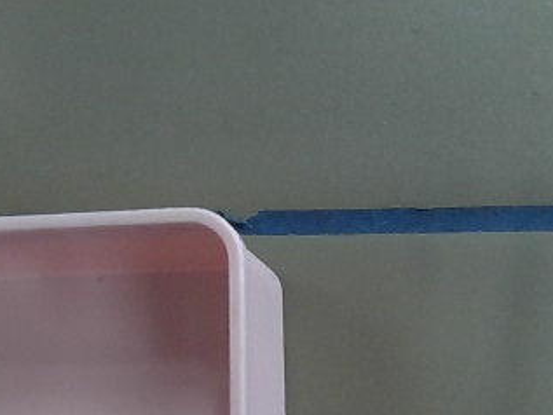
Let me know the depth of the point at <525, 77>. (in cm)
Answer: ~31.9 cm.
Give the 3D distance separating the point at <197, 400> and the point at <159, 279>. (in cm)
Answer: ~5.1 cm.
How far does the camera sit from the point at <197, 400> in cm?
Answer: ~32.5 cm.
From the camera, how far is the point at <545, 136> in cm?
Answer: ~31.4 cm.
